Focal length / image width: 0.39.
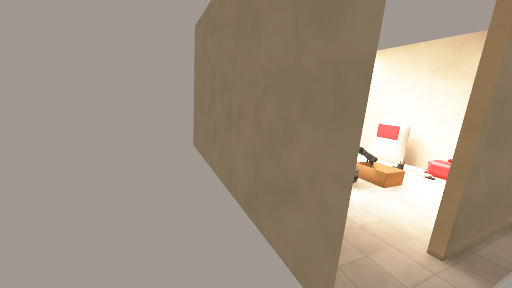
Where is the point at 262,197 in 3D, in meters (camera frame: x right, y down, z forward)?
(0.052, 0.430, 1.679)

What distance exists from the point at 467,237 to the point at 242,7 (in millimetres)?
2739

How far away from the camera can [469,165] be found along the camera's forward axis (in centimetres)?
139.9

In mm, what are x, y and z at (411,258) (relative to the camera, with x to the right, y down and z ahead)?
(1157, 852, 1556)

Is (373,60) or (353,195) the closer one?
(373,60)

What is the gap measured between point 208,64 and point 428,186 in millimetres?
3784

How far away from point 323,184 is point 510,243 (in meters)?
2.155

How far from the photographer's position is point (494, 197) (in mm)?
1746

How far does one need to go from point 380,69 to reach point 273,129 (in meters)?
4.555

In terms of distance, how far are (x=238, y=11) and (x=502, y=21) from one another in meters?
1.919

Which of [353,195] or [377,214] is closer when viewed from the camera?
[377,214]

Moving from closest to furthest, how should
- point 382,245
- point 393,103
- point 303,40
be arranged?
point 303,40
point 382,245
point 393,103

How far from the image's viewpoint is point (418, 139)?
13.544 ft

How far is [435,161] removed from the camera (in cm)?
354.8

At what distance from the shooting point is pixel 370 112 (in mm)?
5028

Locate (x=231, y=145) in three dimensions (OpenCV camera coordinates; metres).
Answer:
(-0.272, 0.017, 2.325)

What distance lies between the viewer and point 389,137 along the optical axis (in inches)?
166.20

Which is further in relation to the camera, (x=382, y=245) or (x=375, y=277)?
(x=382, y=245)

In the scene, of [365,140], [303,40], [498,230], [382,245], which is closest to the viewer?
[303,40]

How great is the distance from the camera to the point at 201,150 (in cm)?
380.6

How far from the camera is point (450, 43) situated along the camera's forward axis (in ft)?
11.988

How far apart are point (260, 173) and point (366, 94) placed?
1025 mm

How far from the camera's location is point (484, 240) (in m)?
1.856
